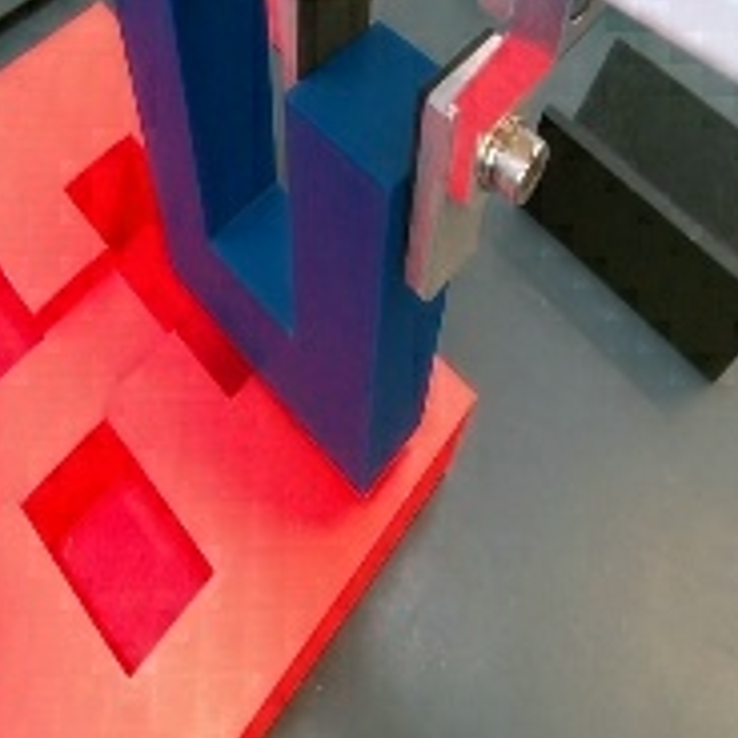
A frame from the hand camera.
From where the picture was taken, the point at 30,567 is about 19.5 cm away.
The point at 595,499 has a depth from the camera of 28.1 cm.
Along the camera's viewing axis, the point at 451,126 is 11.3 cm out.
The photo places the point at 427,110 at a depth of 11.6 cm.
